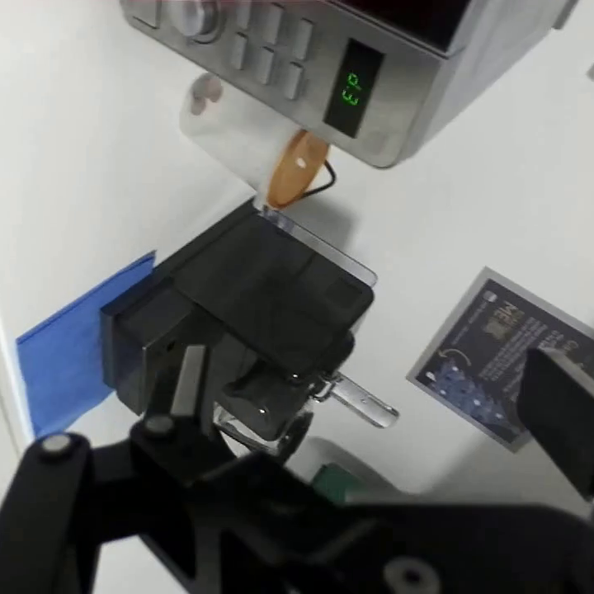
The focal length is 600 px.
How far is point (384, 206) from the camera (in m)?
0.99
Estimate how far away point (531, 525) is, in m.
0.10
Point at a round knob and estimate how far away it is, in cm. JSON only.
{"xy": [200, 25], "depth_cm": 38.4}
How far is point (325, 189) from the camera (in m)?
1.05
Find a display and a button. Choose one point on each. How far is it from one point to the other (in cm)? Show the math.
Display: pixel (361, 64), depth ~ 33.5 cm
Button: pixel (303, 38), depth ~ 34.7 cm
Difference in the image plane ~ 3.7 cm
Depth difference = 34.7 - 33.5 = 1.2 cm
Total distance = sqrt(difference in the image plane**2 + depth difference**2) = sqrt(3.7**2 + 1.2**2) = 3.9 cm
